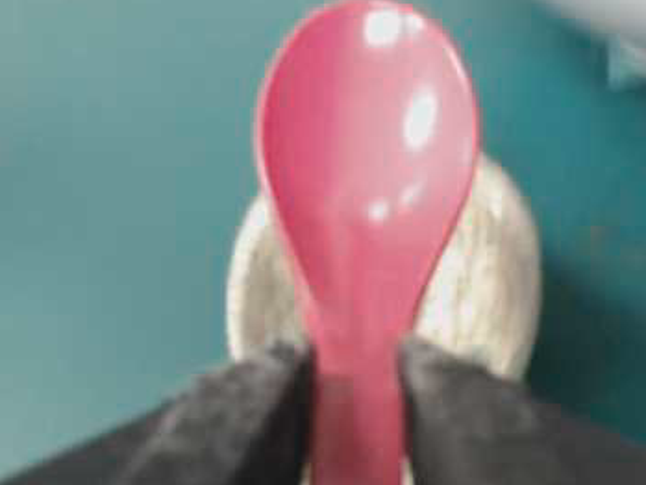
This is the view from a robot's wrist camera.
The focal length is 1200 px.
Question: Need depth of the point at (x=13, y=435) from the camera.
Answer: About 255 mm.

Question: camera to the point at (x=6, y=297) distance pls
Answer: About 279 mm.

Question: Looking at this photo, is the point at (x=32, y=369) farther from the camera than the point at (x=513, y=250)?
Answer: Yes.

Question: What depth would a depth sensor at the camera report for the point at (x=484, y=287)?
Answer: About 236 mm.

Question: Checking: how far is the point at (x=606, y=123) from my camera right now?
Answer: About 281 mm.

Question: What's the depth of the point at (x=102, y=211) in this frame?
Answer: About 290 mm.

